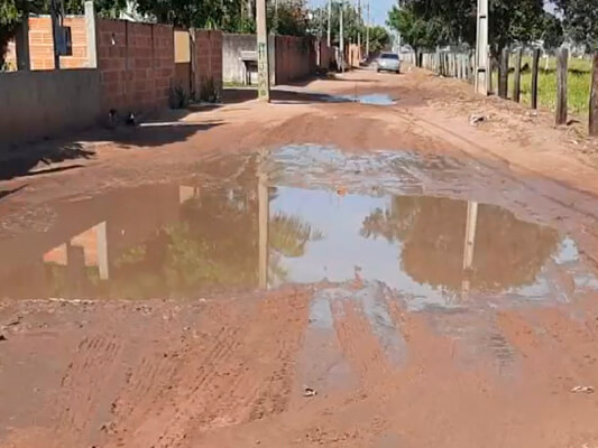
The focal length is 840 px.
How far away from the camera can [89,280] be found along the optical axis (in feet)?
25.4

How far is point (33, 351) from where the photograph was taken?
567 centimetres

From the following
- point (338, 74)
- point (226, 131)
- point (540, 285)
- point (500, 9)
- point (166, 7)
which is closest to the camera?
point (540, 285)

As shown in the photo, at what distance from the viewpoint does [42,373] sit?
17.4 feet

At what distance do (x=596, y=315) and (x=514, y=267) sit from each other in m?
1.69

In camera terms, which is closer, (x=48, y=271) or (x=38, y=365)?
(x=38, y=365)

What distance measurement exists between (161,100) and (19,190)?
43.0 ft

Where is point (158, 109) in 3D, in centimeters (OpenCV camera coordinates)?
(-403, -331, 2422)

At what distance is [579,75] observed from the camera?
139 feet

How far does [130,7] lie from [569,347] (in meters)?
33.5

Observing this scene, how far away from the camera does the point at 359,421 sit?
15.2ft

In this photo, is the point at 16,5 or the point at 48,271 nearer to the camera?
the point at 48,271

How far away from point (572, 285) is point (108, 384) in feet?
14.4

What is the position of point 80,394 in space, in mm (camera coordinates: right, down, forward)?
(-1288, 1008, 4959)

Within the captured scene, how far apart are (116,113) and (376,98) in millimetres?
16877

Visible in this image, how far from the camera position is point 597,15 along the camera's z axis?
59217mm

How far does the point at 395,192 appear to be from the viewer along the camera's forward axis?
12167 millimetres

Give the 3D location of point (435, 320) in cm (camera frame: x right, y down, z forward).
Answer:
(105, 75, 651)

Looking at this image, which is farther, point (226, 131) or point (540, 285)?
point (226, 131)

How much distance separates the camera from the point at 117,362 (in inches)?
217

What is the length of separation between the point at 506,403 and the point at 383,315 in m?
1.84

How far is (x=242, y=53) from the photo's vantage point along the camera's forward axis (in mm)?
41262

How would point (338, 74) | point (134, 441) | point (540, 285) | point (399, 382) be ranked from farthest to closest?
point (338, 74)
point (540, 285)
point (399, 382)
point (134, 441)
